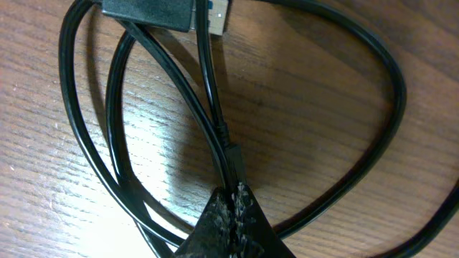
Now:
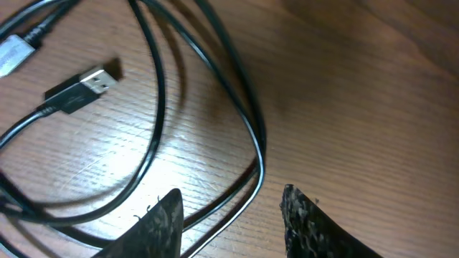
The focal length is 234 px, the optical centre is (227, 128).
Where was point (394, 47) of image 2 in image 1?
out of view
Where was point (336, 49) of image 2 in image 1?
[439, 143]
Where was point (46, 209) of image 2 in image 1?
out of view
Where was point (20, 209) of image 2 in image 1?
out of view
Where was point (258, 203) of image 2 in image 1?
out of view
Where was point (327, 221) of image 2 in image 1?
on the gripper
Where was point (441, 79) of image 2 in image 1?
out of view
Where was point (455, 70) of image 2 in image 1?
out of view
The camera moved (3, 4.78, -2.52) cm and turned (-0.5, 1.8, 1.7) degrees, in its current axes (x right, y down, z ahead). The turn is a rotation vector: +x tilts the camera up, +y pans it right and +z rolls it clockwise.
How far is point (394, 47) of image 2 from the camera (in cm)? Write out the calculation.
Same point in image 1: out of view, so can't triangulate
Depth ≈ 13.4 cm
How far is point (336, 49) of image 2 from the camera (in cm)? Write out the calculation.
Same point in image 1: (439, 143)
Lens distortion: small
With the camera's turn undone = (439, 143) rotated by (0.5, -1.8, -1.7) degrees = (426, 135)
Parallax in x = 426 − 336 = 90 px
Pixels from centre = 426 − 227 = 199 px
Depth = (focal length × move right − pixels from centre × move ahead) / parallax = (234 × 3 − 199 × (-2.52)) / 90 = (702 − (-501.48)) / 90 = 1203.48 / 90 = 13.4 cm
